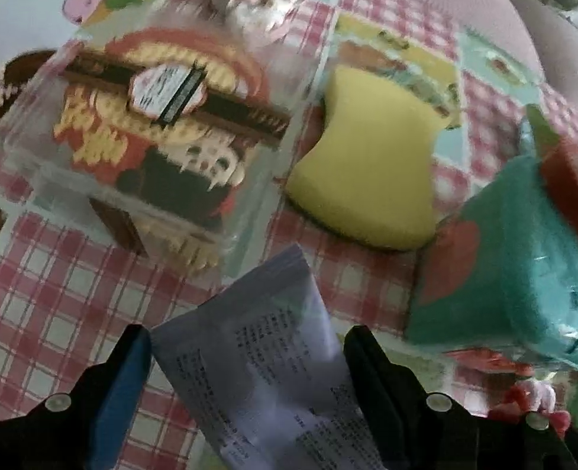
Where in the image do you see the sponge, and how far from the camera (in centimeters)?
(371,169), 17.1 centimeters

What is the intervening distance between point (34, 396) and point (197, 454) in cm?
7.8

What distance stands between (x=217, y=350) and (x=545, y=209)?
0.418ft

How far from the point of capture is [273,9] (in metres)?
0.205

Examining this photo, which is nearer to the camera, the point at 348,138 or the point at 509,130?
the point at 348,138

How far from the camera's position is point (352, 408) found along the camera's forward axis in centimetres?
10.0

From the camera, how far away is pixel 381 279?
0.185m

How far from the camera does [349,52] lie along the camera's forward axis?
0.793ft

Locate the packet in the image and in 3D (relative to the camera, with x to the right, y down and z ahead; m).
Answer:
(276, 394), at (-0.003, 0.047, 0.101)

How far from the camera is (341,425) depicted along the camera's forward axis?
9.9cm

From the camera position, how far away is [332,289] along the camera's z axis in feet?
0.577

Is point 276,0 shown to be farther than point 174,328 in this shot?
Yes

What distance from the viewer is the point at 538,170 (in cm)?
12.3

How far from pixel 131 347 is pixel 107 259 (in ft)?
0.248

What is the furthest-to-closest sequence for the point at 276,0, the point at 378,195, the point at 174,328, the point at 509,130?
the point at 509,130
the point at 276,0
the point at 378,195
the point at 174,328

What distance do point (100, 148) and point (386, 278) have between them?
14.7cm

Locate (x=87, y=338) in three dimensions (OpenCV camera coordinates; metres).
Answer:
(-0.088, 0.046, 0.138)

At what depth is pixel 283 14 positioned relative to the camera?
0.212 m

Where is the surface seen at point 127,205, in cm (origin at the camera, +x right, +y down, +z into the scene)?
(-5.1, -1.0, 10.8)
